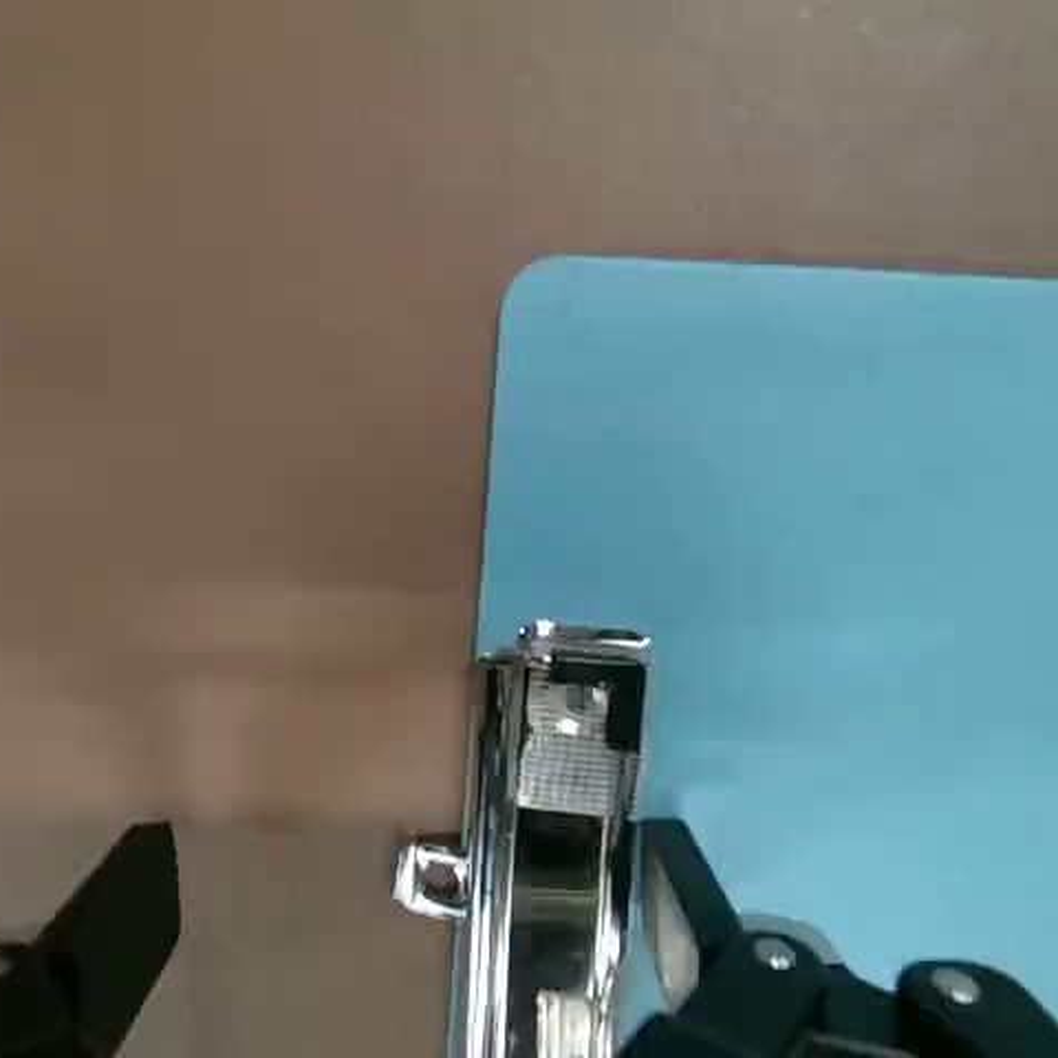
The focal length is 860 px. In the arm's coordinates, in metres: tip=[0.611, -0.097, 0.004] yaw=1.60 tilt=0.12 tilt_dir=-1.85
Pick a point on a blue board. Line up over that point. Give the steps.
Blue board: at (869, 494)
Spot straight below the gripper: (416, 831)
Error right in the picture ~ 0.076 m
Error up in the picture ~ 0.062 m
Picture right, in the arm's axes = (cos(yaw), sin(yaw)) = (cos(1.60), sin(1.60)) = (-0.029, 1.000)
Picture up, in the arm's axes = (-sin(yaw), cos(yaw)) = (-1.000, -0.029)
Move = error right * picture right + error up * picture up = 0.076 * (-0.029, 1.000) + 0.062 * (-1.000, -0.029) = (-0.064, 0.074) m
Target = tip + move = (0.611, -0.097) + (-0.064, 0.074) = (0.547, -0.023) m
Length of the move = sqrt((-0.064)**2 + 0.074**2) = 0.098 m
Lined up to begin with (within 0.02 m)? 0.098 >= 0.02, so no
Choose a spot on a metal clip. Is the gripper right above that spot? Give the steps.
Metal clip: at (532, 880)
Spot straight below the gripper: (416, 831)
Error right in the picture ~ 0.021 m
Error up in the picture ~ -0.004 m
Picture right, in the arm's axes = (cos(yaw), sin(yaw)) = (cos(1.60), sin(1.60)) = (-0.029, 1.000)
Picture up, in the arm's axes = (-sin(yaw), cos(yaw)) = (-1.000, -0.029)
Move = error right * picture right + error up * picture up = 0.021 * (-0.029, 1.000) + (-0.004) * (-1.000, -0.029) = (0.003, 0.021) m
Target = tip + move = (0.611, -0.097) + (0.003, 0.021) = (0.614, -0.076) m
Length of the move = sqrt(0.003**2 + 0.021**2) = 0.021 m
Lined up (within 0.02 m)? 0.021 >= 0.02, so no
